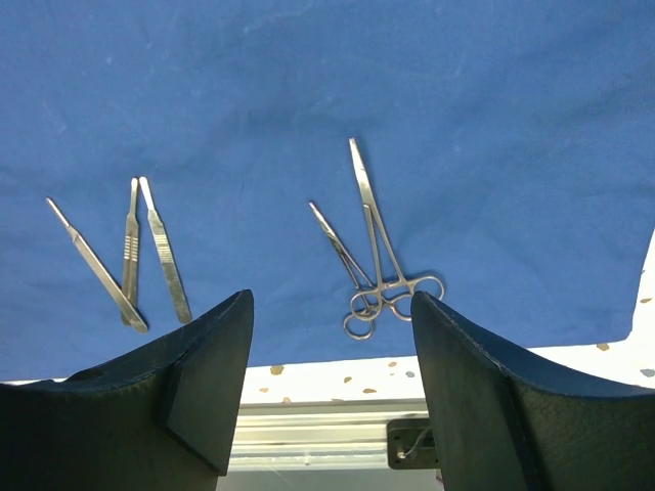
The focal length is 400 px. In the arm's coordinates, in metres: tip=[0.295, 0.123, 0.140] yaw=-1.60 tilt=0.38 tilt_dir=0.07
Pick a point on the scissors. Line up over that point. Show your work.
Scissors: at (372, 214)
Spot straight below the gripper: (341, 188)
Gap right in the image: about 0.021 m
Gap up in the image: about -0.017 m
Image right, in the arm's axes = (cos(yaw), sin(yaw)) = (cos(-1.60), sin(-1.60)) = (-0.029, -1.000)
Image up, in the arm's axes = (-sin(yaw), cos(yaw)) = (1.000, -0.029)
Move = gap right * image right + gap up * image up = 0.021 * (-0.029, -1.000) + (-0.017) * (1.000, -0.029) = (-0.018, -0.021) m
Goal = tip + move = (0.295, 0.123) + (-0.018, -0.021) = (0.277, 0.102) m
Length of the move = sqrt((-0.018)^2 + (-0.021)^2) = 0.028 m
Lined up already (within 0.02 m)? 0.028 >= 0.02, so no
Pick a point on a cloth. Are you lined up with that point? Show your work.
Cloth: at (498, 117)
Spot straight below the gripper: (341, 188)
Gap right in the image: about 0.091 m
Gap up in the image: about 0.046 m
Image right, in the arm's axes = (cos(yaw), sin(yaw)) = (cos(-1.60), sin(-1.60)) = (-0.029, -1.000)
Image up, in the arm's axes = (-sin(yaw), cos(yaw)) = (1.000, -0.029)
Move = gap right * image right + gap up * image up = 0.091 * (-0.029, -1.000) + 0.046 * (1.000, -0.029) = (0.043, -0.092) m
Goal = tip + move = (0.295, 0.123) + (0.043, -0.092) = (0.338, 0.031) m
Length of the move = sqrt(0.043^2 + (-0.092)^2) = 0.102 m
Lined up (within 0.02 m)? 0.102 >= 0.02, so no
